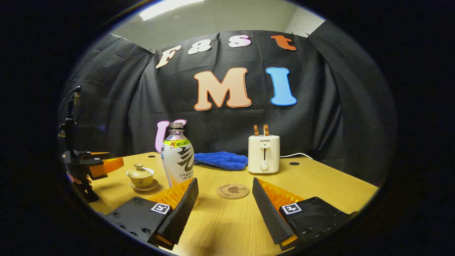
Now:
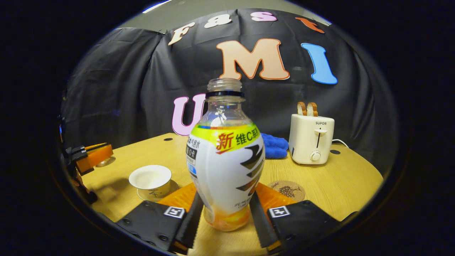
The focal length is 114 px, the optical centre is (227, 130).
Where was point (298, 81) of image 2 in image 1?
[259, 107]
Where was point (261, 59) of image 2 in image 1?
[228, 89]
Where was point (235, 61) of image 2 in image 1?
[207, 91]
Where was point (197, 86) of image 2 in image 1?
[177, 112]
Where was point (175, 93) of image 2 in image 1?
[158, 117]
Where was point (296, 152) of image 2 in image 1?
[249, 164]
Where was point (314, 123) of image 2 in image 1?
[259, 141]
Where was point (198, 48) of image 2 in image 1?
[179, 75]
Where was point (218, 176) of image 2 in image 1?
[172, 160]
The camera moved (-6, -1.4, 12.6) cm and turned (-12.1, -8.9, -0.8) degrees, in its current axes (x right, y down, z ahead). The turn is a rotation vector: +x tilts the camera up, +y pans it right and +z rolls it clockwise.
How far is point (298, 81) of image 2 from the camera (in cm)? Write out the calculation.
Match in image 1: (259, 107)
Lens distortion: too large to triangulate
Estimated depth ≈ 41.7 cm
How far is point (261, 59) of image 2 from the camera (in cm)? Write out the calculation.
Match in image 1: (228, 89)
Lens distortion: too large to triangulate
Estimated depth ≈ 45.0 cm
